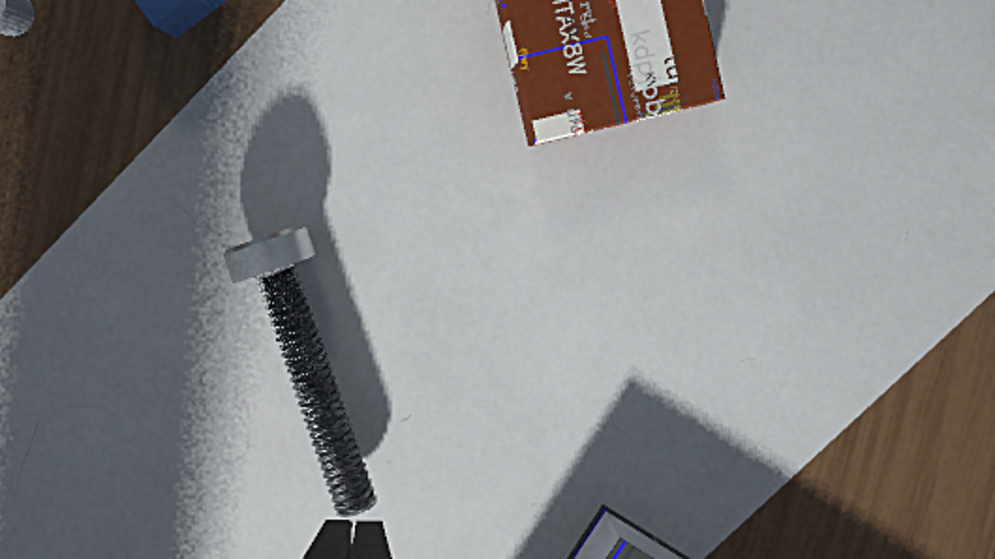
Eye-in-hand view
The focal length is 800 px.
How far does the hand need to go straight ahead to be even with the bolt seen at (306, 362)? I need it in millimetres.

123 millimetres

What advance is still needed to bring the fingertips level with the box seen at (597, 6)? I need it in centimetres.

12.6 centimetres

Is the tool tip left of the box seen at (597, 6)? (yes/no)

yes

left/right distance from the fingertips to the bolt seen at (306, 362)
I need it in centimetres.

left: 2.5 centimetres

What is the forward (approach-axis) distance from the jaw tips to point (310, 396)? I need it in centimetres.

12.1 centimetres

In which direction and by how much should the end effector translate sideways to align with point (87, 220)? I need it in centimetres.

left: 11.0 centimetres

